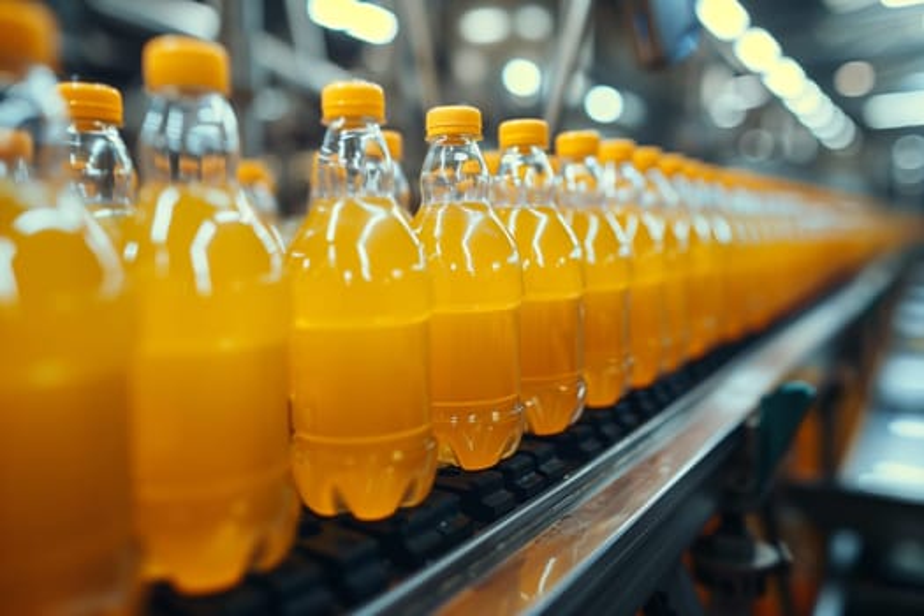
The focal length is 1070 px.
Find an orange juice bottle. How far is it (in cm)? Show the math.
Position in the image: (205, 337)
Edge pixels: (189, 41), (215, 590)
Apparent span = √((215 - 189)² + (590 - 41)²) = 550 px
Physical span ≈ 20.8 cm
Depth = focal length · physical span / apparent span = 1070 · 20.8 / 550 = 40.5 cm
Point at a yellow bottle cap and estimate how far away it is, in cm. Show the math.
Position in the image: (185, 64)
Edge pixels: (141, 58), (229, 71)
Apparent span = √((229 - 141)² + (71 - 58)²) = 89 px
Physical span ≈ 3.3 cm
Depth = focal length · physical span / apparent span = 1070 · 3.3 / 89 = 39.7 cm
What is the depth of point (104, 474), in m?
0.358
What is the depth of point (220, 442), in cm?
40.2
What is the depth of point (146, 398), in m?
0.396
